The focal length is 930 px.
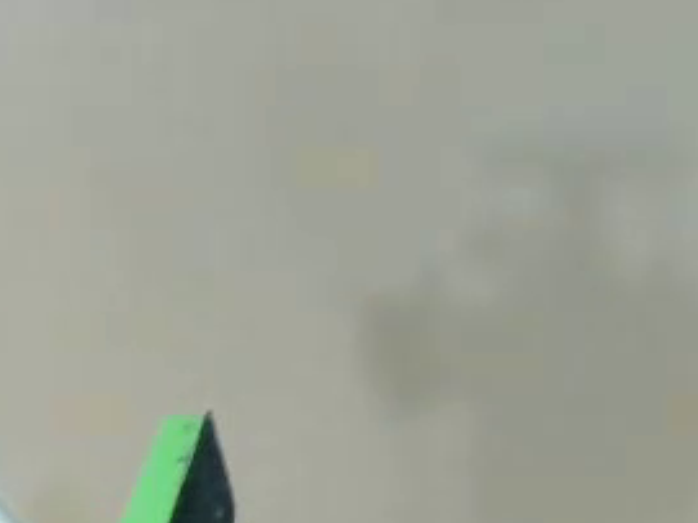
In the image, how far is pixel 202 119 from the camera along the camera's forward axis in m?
0.453

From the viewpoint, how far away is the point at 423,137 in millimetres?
428

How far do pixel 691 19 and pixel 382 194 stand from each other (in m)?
0.165

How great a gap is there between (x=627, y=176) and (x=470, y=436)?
0.139 metres

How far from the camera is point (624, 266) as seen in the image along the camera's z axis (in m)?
0.408

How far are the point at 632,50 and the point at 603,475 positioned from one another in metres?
0.197

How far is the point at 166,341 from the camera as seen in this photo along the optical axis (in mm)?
458

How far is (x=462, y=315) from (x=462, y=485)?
8.0cm

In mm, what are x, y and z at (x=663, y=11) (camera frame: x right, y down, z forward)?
(143, -115, 403)

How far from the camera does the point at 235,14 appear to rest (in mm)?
449

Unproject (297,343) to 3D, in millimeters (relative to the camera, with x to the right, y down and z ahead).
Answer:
(-25, 39, 443)

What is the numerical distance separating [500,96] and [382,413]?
0.514ft

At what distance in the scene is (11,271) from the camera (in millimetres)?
478

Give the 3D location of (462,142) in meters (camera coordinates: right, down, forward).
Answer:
(0.052, -0.054, 0.424)

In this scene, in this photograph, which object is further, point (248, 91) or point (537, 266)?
point (248, 91)

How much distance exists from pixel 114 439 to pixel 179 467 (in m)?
0.360

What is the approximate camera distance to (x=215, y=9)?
0.451 m

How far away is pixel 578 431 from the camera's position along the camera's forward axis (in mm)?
414

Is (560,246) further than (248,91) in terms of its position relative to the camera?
No

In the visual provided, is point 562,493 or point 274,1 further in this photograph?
point 274,1

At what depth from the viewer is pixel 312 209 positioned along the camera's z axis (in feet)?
1.445
